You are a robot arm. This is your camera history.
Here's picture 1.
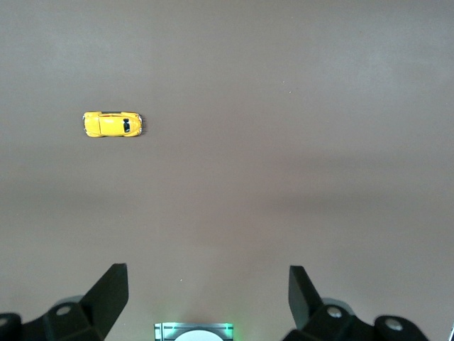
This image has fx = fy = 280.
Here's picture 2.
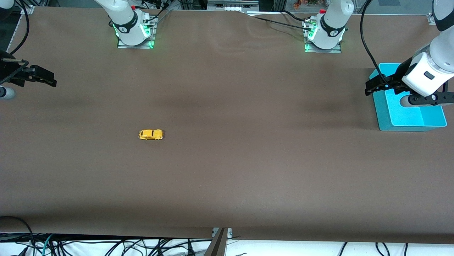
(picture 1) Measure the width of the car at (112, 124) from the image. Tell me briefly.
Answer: Probably around 4.5 cm.
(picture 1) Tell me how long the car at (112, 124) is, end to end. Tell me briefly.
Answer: close to 10.8 cm
